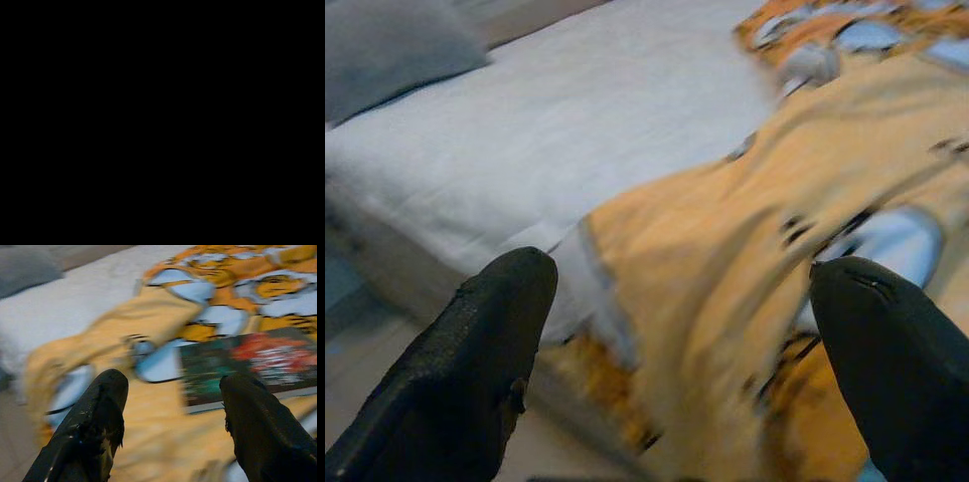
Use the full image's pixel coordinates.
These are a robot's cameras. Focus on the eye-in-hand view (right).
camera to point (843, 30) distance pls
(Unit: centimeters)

49.9 centimeters.

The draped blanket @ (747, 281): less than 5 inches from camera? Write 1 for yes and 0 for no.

0

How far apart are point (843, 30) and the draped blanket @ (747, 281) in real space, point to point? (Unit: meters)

0.386 meters.

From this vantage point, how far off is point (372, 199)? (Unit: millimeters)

711 millimeters.

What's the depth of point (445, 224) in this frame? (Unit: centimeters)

58.2 centimeters.

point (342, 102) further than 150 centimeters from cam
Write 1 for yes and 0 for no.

0

